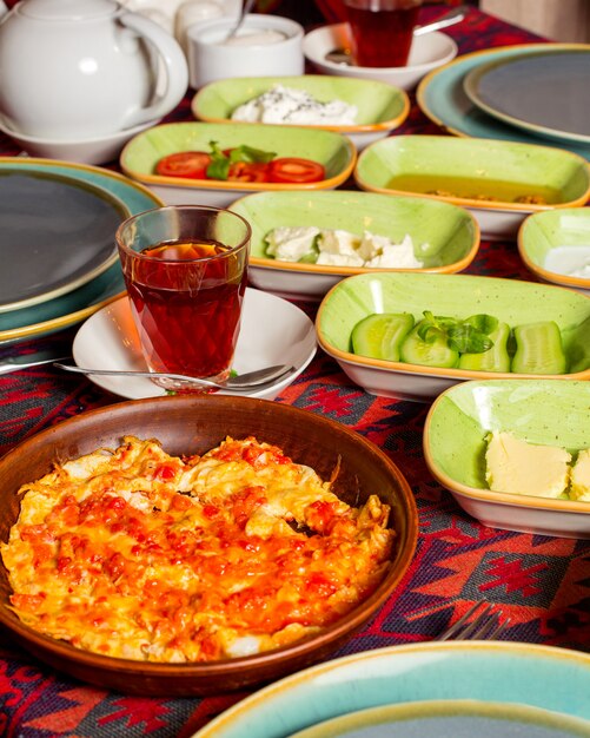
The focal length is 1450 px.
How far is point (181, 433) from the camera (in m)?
0.655
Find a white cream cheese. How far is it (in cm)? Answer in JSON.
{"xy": [295, 109], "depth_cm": 99.2}
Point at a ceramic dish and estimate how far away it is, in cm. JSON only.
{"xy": [352, 218], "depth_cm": 86.1}
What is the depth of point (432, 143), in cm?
94.2
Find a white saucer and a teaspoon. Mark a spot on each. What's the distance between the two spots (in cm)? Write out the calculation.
White saucer: at (252, 349), depth ≈ 75.0 cm
Teaspoon: at (230, 383), depth ≈ 71.9 cm
Offset in the image plane ≈ 2.0 cm
Depth offset = 75.0 − 71.9 = 3.1 cm
Total distance = √(offset in the image plane² + depth offset²) = √(2.0² + 3.1²) = 3.7 cm
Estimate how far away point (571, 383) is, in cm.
68.0
